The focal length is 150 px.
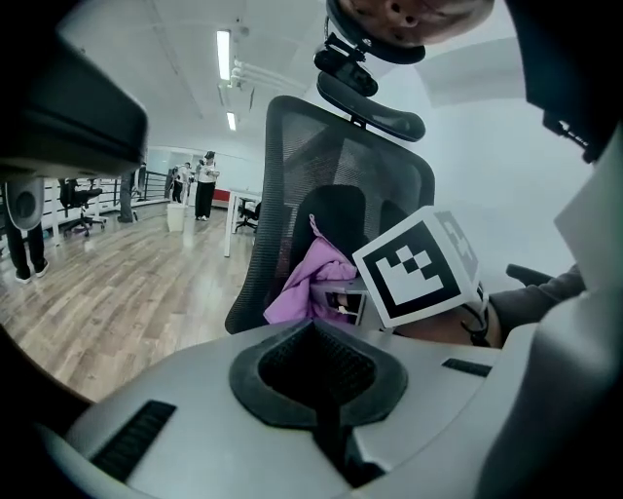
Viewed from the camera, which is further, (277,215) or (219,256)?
(219,256)

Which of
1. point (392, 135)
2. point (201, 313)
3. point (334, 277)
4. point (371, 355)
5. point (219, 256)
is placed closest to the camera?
point (371, 355)

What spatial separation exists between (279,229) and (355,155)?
0.24 m

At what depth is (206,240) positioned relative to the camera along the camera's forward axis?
6.048ft

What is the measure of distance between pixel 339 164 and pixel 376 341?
299 millimetres

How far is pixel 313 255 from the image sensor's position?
209 mm

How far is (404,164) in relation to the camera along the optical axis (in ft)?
1.06

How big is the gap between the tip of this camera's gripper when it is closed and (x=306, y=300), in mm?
82

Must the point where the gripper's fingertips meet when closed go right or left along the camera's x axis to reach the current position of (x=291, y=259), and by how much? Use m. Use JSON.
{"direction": "left", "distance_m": 0.039}

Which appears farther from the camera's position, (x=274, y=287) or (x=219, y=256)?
(x=219, y=256)

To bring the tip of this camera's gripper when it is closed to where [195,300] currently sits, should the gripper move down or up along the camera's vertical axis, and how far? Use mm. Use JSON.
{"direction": "down", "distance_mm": 316}

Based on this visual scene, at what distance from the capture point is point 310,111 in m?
0.26

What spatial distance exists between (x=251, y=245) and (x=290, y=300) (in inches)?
84.30

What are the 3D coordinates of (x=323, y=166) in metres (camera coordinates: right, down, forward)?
(0.025, -0.154, 0.260)

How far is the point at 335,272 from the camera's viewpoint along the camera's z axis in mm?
201

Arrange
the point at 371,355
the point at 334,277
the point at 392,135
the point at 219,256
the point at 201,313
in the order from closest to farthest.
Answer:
the point at 371,355 → the point at 334,277 → the point at 392,135 → the point at 201,313 → the point at 219,256

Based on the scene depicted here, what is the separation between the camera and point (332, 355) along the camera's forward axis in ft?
0.26

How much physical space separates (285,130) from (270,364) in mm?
345

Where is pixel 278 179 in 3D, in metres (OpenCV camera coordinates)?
(-0.053, -0.109, 0.227)

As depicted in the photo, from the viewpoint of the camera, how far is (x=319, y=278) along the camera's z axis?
0.661ft

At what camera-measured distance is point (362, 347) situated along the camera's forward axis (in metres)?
0.07

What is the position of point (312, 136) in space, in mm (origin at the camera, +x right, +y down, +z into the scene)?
(4, -225, 260)

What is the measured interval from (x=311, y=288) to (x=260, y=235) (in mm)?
109

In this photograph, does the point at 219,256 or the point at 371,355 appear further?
the point at 219,256

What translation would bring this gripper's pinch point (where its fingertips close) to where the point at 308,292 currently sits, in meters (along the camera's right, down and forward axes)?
(-0.012, 0.010, 0.081)

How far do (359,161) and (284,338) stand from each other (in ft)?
1.12

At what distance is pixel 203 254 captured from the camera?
143.1 centimetres
